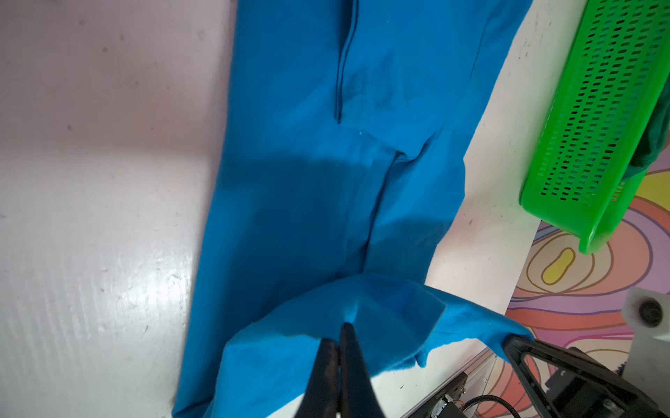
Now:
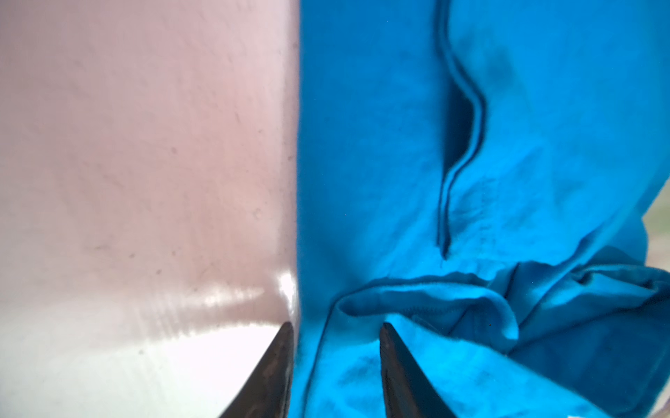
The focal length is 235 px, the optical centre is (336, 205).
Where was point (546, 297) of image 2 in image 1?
[404, 185]
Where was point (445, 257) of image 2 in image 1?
[339, 125]
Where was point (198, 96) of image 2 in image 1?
out of view
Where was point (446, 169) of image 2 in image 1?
[341, 52]
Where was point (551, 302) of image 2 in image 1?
[407, 190]
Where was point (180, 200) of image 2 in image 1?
out of view
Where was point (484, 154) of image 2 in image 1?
[360, 33]
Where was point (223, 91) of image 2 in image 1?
out of view
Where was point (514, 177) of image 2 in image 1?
[380, 69]
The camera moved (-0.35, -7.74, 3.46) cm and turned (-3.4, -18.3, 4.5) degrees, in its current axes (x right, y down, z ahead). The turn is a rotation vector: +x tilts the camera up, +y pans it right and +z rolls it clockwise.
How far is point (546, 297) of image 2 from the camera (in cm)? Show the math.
In image 1: (404, 185)
Lens distortion: small
Corrected for the turn = (404, 185) rotated by (3.4, 18.3, -4.5) degrees = (495, 157)
Disparity in y = 157 - 297 = -140 px
Pixels from centre = 157 - 205 = -48 px
Depth = (focal length · move down - pixels from centre · move ahead) / disparity = (235 · (-7.74) - (-48) · 3.46) / (-140) = (-1818.9 - (-166.08)) / (-140) = -1652.82 / (-140) = 11.8 cm
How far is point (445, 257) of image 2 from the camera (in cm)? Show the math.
In image 1: (339, 125)
Lens distortion: small
Corrected for the turn = (339, 125) rotated by (3.4, 18.3, -4.5) degrees = (410, 101)
Disparity in y = 101 - 257 = -156 px
Pixels from centre = 101 - 205 = -104 px
Depth = (focal length · move down - pixels from centre · move ahead) / disparity = (235 · (-7.74) - (-104) · 3.46) / (-156) = (-1818.9 - (-359.84)) / (-156) = -1459.06 / (-156) = 9.4 cm
